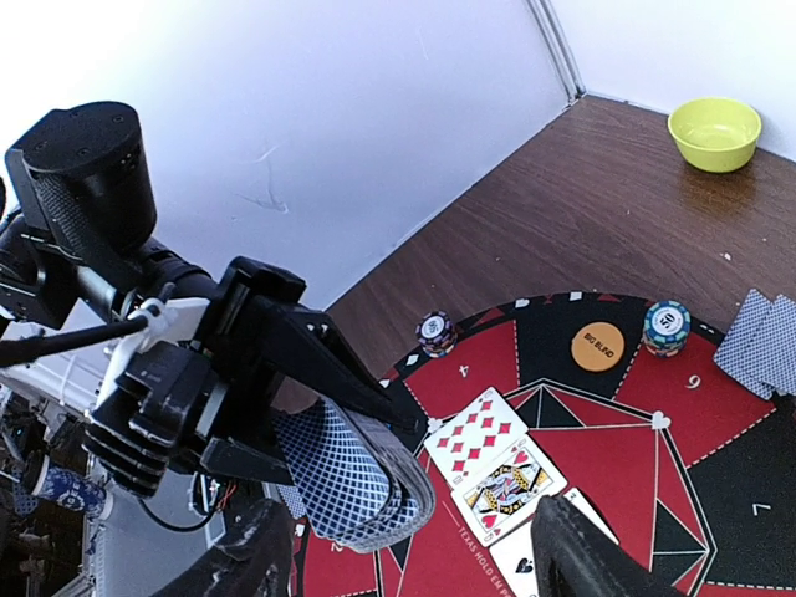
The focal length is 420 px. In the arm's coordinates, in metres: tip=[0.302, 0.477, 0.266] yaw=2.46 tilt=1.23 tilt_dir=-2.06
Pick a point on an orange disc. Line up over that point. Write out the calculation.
Orange disc: pixel (598, 345)
Going straight down, the gripper lands at: (579, 572)
Error right in the image ≈ 0.060 m
Error up in the image ≈ 0.185 m
Image right, in the arm's axes = (cos(yaw), sin(yaw)) = (cos(2.46), sin(2.46)) = (-0.777, 0.630)
Image up, in the arm's axes = (-sin(yaw), cos(yaw)) = (-0.630, -0.777)
Move = error right × image right + error up × image up = 0.060 × (-0.777, 0.630) + 0.185 × (-0.630, -0.777) = (-0.163, -0.106) m
New position = tip + move = (0.302, 0.477) + (-0.163, -0.106) = (0.139, 0.371) m
Length of the move = √((-0.163)² + (-0.106)²) = 0.194 m
Already lined up (within 0.02 m)? 0.194 ≥ 0.02, so no
